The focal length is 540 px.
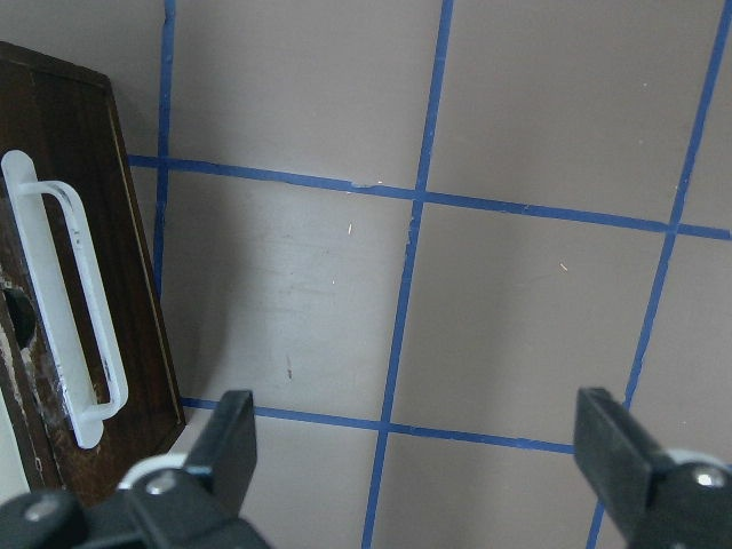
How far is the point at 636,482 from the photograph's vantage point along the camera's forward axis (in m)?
0.112

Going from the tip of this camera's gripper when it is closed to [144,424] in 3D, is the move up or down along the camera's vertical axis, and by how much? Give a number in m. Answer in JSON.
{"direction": "down", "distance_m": 0.093}

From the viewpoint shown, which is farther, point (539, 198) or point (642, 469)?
point (539, 198)

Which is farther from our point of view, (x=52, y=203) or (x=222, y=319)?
(x=222, y=319)

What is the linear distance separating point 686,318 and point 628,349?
2.42 inches

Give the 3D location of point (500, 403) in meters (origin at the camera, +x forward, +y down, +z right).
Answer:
(0.536, 0.131, 0.125)

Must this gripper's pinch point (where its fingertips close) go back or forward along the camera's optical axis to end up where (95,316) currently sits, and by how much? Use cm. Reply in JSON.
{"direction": "forward", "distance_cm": 19.3}

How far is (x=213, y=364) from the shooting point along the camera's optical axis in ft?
1.741

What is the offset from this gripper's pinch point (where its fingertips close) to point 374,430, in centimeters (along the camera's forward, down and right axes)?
(38.6, 12.2, -1.2)

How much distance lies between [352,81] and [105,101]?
21.6 centimetres

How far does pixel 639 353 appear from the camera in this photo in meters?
0.522

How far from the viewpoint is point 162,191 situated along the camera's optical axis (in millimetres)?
494

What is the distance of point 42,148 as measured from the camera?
373mm

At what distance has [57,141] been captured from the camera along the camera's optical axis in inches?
15.40

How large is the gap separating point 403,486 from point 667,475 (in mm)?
488

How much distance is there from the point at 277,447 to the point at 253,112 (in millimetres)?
331

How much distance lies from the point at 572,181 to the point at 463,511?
0.355 meters

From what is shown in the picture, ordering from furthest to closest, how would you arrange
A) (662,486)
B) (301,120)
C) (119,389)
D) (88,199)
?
(301,120), (88,199), (119,389), (662,486)

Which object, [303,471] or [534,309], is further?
[303,471]

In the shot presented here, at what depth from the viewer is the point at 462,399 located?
53.6 centimetres

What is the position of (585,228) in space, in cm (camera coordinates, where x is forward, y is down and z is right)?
(49.6, -4.1, 19.4)

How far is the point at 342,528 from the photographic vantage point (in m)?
0.571

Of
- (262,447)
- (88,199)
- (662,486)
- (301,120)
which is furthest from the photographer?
(262,447)

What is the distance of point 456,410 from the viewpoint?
0.538m

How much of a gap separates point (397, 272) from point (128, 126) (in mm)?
278

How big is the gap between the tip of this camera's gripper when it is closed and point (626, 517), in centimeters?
6.3

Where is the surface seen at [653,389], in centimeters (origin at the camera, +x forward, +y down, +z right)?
(53.0, 11.6, 27.6)
